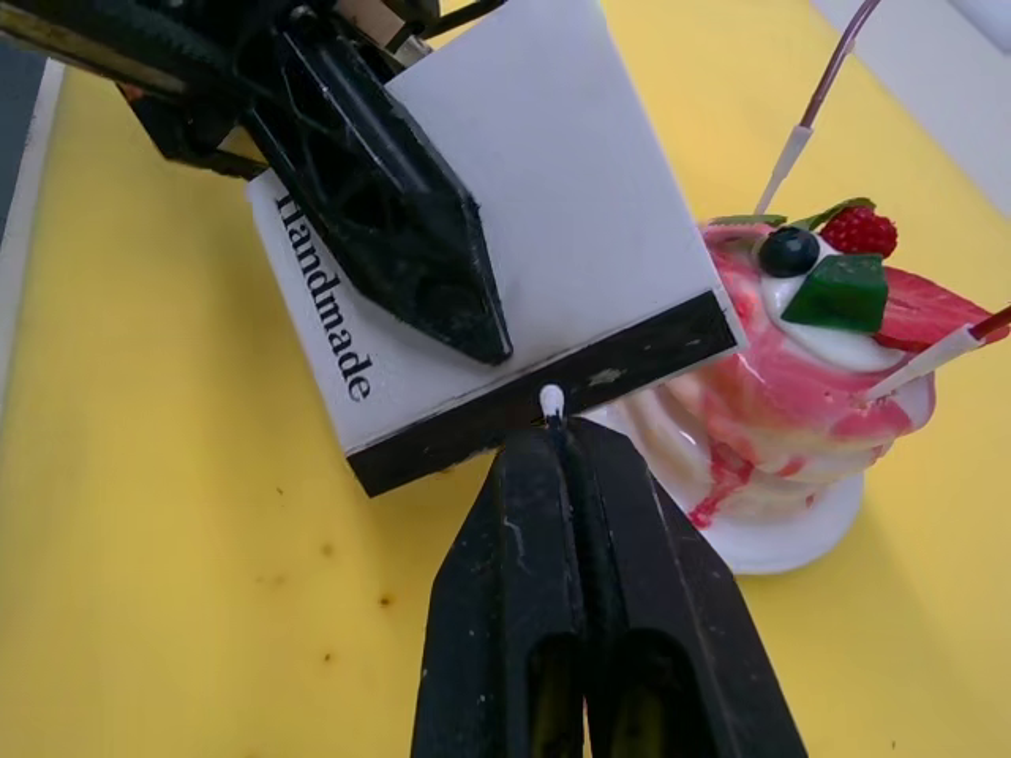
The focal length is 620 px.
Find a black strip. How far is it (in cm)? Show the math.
Location: (689, 332)
Endpoints: (360, 479), (724, 317)
Size in the image = √((724 - 360)² + (479 - 317)²) = 398 px
Physical size ≈ 7.9 cm
Depth = focal length · physical size / size in the image = 620 · 7.9 / 398 = 12.3 cm
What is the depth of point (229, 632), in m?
0.160
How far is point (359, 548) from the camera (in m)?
0.180
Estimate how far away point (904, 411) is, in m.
0.163
